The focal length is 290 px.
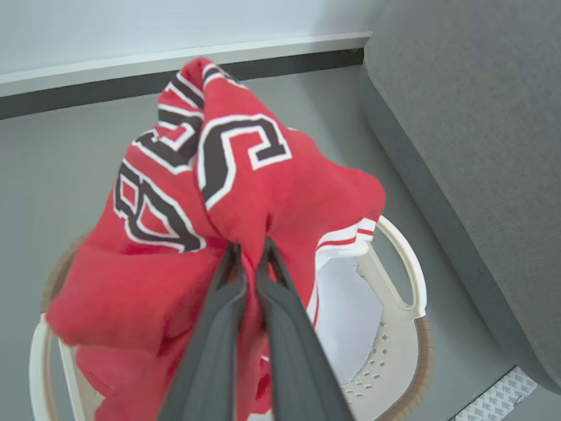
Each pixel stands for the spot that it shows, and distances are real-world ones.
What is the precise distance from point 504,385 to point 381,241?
264 millimetres

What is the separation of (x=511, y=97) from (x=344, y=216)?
0.285 m

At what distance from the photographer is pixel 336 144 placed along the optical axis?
534 mm

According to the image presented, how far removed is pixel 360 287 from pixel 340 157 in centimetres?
26.9

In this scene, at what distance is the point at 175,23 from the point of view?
1.297ft

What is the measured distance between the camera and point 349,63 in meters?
0.624

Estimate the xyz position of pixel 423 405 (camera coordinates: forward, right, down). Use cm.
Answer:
(37.9, 18.9, 25.8)

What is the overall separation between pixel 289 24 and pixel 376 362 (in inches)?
20.06

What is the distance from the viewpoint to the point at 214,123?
9.8 centimetres

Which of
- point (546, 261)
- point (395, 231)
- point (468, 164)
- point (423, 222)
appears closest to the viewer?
point (395, 231)

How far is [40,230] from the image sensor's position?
0.334 meters

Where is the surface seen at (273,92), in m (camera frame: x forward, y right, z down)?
(0.546, -0.015, -0.223)

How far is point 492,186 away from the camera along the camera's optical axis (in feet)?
1.118

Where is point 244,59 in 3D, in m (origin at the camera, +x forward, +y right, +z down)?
(0.491, -0.062, -0.259)

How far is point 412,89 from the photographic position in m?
0.397

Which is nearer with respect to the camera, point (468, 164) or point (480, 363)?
point (468, 164)

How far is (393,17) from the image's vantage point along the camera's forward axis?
1.320 feet

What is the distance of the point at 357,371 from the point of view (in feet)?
1.004

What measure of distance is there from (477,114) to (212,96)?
1.113 feet

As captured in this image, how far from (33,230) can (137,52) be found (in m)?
0.294

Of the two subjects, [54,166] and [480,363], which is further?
[480,363]

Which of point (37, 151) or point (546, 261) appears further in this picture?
point (37, 151)

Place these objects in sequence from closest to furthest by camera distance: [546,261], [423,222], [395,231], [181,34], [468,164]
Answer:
[395,231], [546,261], [468,164], [181,34], [423,222]
